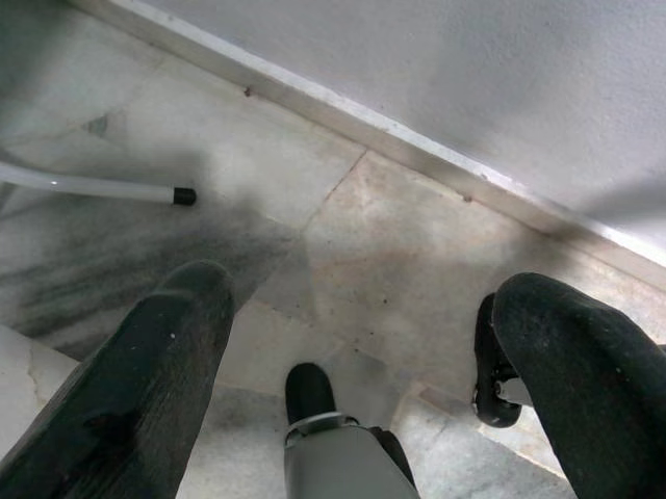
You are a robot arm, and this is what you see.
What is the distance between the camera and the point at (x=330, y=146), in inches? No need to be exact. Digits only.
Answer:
27
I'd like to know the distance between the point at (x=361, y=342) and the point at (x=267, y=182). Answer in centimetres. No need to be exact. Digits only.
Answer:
29
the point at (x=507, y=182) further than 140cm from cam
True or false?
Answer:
False.
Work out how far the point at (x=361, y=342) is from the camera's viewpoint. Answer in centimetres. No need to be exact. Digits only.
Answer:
64
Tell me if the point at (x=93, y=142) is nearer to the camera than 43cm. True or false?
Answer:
False.
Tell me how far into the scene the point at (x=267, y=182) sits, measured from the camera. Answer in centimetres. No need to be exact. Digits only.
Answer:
67
